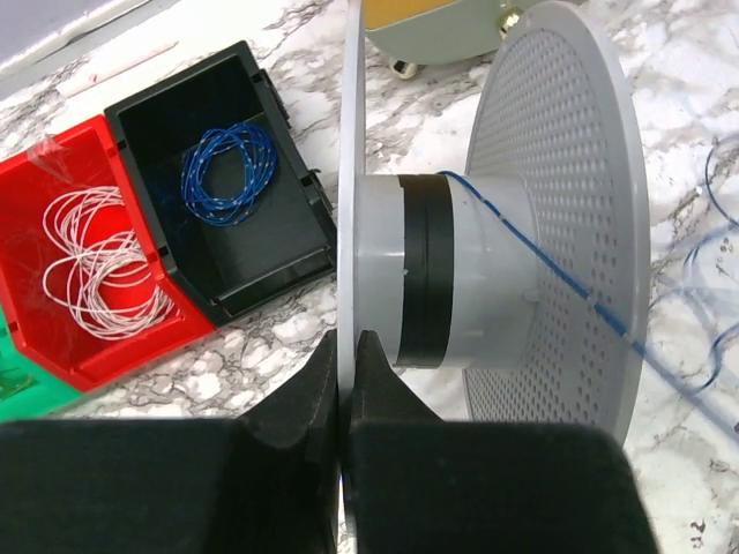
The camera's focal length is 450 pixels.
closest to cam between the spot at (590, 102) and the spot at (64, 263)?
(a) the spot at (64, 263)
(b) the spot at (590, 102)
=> b
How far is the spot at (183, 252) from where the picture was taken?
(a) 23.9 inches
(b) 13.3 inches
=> b
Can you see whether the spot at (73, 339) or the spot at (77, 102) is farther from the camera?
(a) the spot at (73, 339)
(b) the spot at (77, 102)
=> b
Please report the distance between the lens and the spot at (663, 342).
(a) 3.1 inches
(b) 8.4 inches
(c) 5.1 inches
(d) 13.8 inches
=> d
